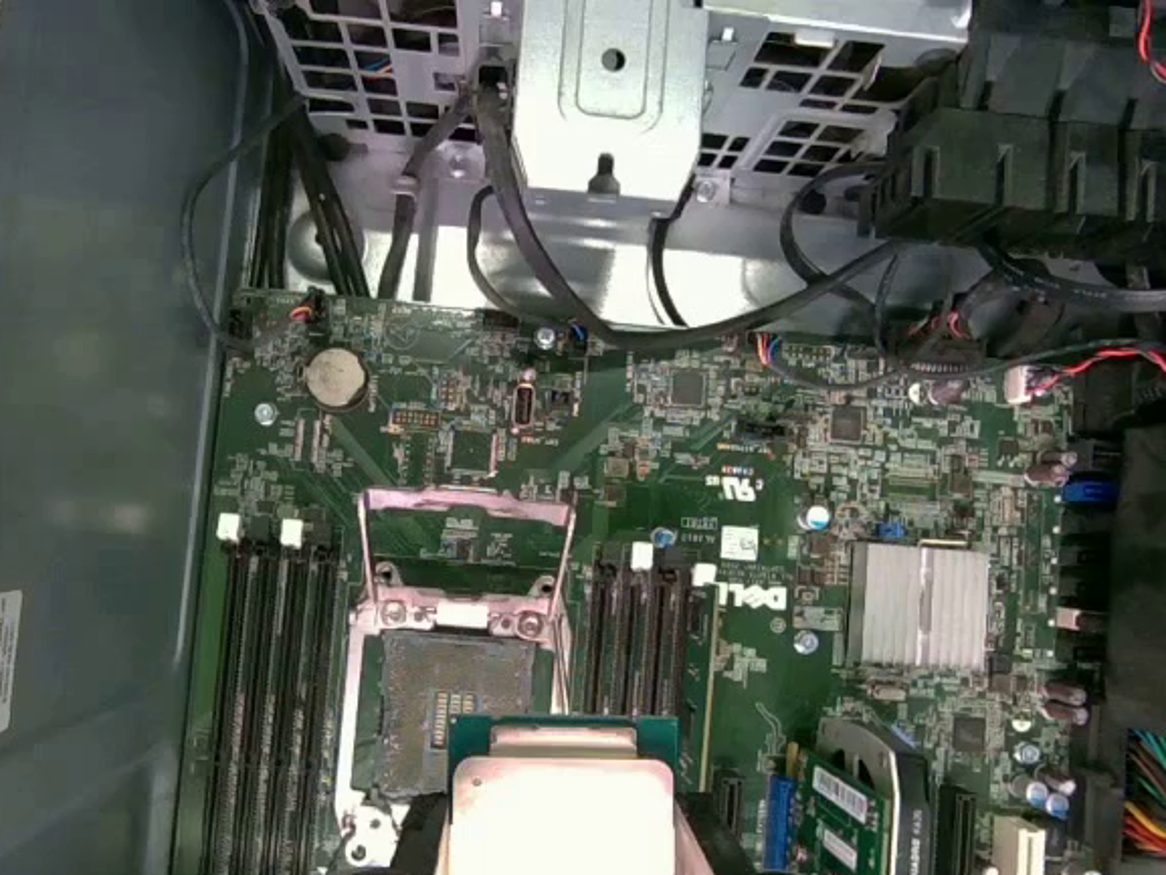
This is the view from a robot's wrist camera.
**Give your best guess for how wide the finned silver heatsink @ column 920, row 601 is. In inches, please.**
Best guess: 1.8 inches.

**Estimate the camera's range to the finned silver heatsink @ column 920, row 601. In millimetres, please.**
Around 272 millimetres.

